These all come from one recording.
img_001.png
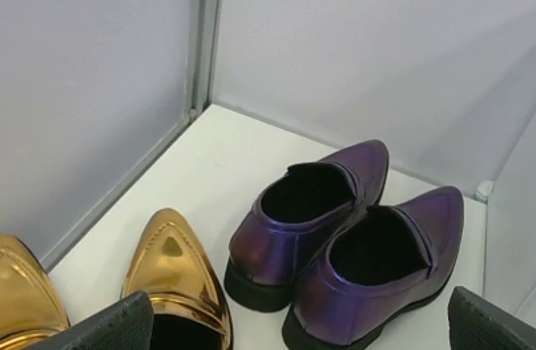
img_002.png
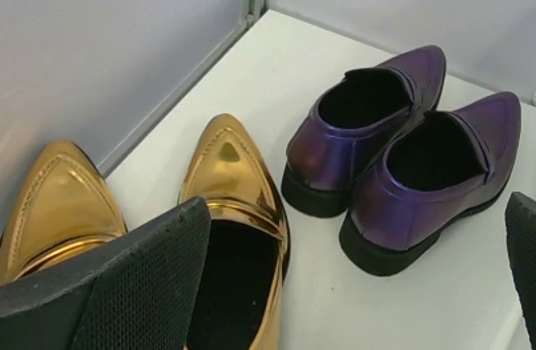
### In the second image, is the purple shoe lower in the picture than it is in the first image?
No

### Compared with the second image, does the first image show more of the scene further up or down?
Up

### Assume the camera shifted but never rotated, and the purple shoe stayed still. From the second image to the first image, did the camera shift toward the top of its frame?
Yes

